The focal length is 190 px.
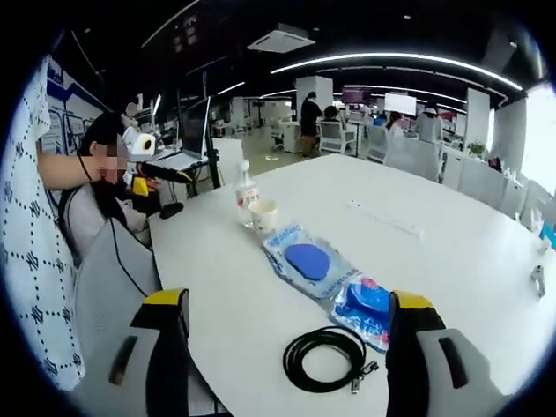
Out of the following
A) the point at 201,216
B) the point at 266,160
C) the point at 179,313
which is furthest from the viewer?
the point at 266,160

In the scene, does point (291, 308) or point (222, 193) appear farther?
point (222, 193)

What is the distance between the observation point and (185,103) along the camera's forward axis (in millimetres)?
4233

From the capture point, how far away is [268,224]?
44.0 cm

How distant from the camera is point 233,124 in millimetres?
5214

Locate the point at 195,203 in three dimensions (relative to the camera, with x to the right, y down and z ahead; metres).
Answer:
(-0.326, -0.022, 0.681)

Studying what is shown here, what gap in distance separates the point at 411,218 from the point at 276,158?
3.76 metres

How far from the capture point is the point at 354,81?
14.484 ft

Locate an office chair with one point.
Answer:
(101, 279)

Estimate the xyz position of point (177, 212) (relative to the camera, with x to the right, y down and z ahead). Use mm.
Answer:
(-374, 15, 620)

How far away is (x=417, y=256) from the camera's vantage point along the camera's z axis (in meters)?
0.35

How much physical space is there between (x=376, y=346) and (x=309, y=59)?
5283mm

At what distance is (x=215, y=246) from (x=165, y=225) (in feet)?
0.83

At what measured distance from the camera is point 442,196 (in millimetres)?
599

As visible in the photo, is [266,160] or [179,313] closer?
[179,313]

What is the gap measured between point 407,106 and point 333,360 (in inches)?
140.75

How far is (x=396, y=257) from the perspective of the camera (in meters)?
0.36

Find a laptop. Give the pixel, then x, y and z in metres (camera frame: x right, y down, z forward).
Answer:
[190, 131], at (-0.420, -0.367, 0.768)

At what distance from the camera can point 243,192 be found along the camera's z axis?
0.46 m
